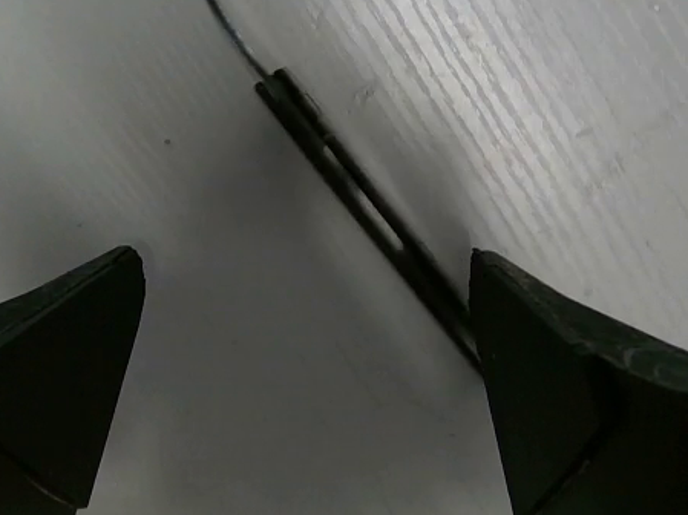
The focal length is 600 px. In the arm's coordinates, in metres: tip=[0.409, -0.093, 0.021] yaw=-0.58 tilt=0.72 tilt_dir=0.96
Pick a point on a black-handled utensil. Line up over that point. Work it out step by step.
Black-handled utensil: pixel (359, 212)
Spot straight below the gripper: (303, 250)
Offset right in the image ~ 0.015 m
Offset up in the image ~ 0.011 m
Image right, in the arm's axes = (cos(yaw), sin(yaw)) = (cos(-0.58), sin(-0.58)) = (0.836, -0.548)
Image up, in the arm's axes = (-sin(yaw), cos(yaw)) = (0.548, 0.836)
Move = offset right * image right + offset up * image up = 0.015 * (0.836, -0.548) + 0.011 * (0.548, 0.836) = (0.019, 0.001) m
Goal = tip + move = (0.409, -0.093) + (0.019, 0.001) = (0.428, -0.092) m
Distance to move = sqrt(0.019**2 + 0.001**2) = 0.019 m
Lined up before moving (within 0.02 m)? 0.019 < 0.02, so yes
